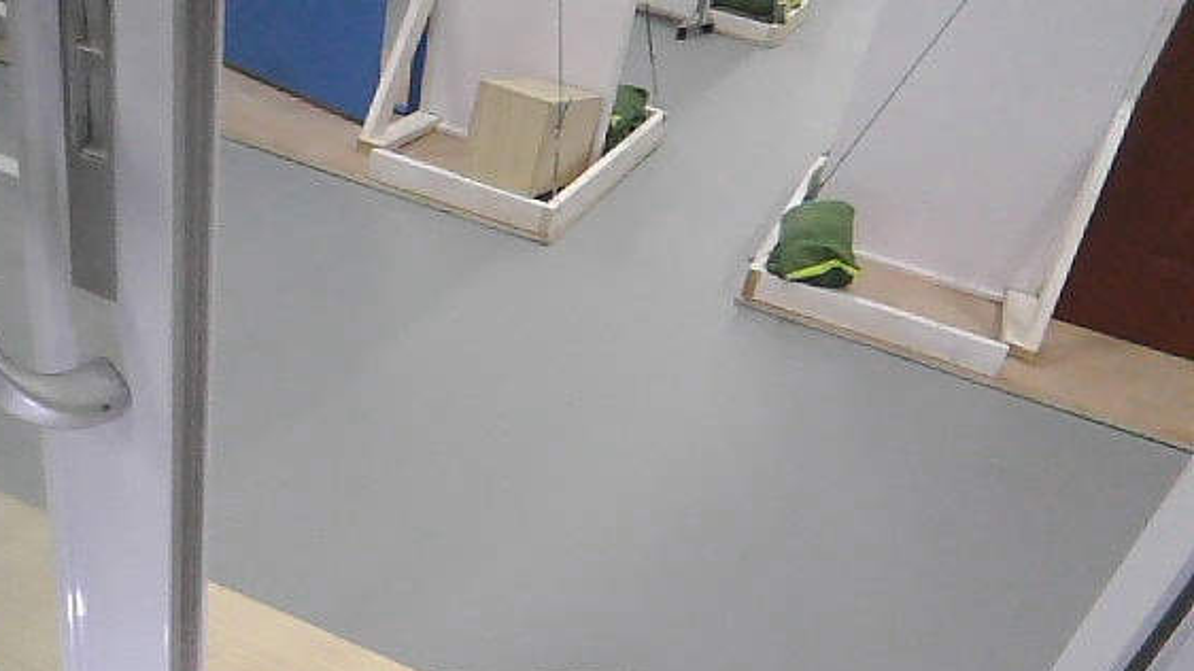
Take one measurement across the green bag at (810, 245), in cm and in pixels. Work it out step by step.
Physical span: about 18.4 cm
Opposite edges: (776, 245), (853, 245)
Span in the image = 853 - 776 = 77 px
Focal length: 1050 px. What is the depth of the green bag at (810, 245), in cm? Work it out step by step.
Distance from the camera = focal length * physical span / span in the image = 1050 * 18.4 / 77 = 250.9 cm
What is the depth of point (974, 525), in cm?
194.3
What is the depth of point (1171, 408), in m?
2.46
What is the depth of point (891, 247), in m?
2.90
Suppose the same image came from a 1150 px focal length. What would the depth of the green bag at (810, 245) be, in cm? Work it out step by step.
Distance from the camera = focal length * physical span / span in the image = 1150 * 18.4 / 77 = 274.8 cm
